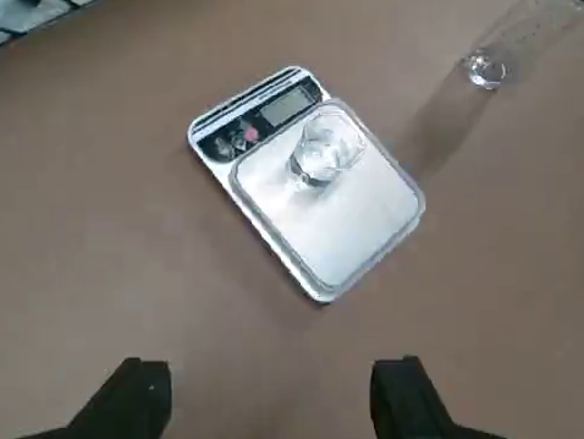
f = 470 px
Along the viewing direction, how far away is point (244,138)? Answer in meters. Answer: Its depth is about 0.437m.
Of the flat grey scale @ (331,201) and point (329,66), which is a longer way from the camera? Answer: That would be point (329,66).
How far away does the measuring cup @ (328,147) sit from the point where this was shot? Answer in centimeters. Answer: The depth is 44.3cm.
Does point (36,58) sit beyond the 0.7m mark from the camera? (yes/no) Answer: no
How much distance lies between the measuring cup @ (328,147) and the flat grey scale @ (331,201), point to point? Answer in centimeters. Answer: Roughly 5.2cm in a straight line.
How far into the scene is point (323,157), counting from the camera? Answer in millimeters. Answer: Estimated at 437mm.
